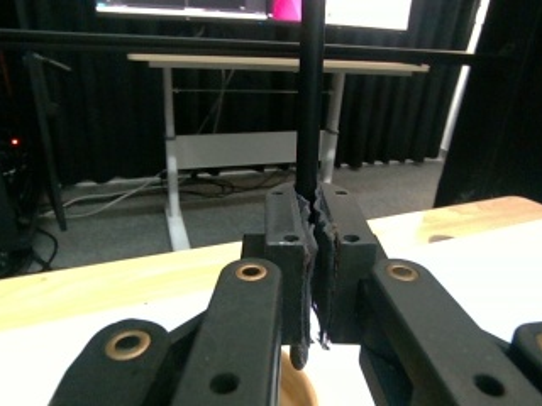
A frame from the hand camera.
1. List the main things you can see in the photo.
I can see a black gripper holding a dark rod, a light wood and white tabletop, a desk with pale legs, cables on the floor, dark curtains and part of a screen.
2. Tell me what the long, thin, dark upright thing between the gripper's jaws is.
It looks like a dark rod or handle held upright by the gripper.
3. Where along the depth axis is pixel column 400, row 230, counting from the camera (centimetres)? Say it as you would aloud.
forty-seven centimetres
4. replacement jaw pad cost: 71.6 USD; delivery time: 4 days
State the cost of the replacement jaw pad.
71.6 USD
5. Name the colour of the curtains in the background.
The curtains are black.
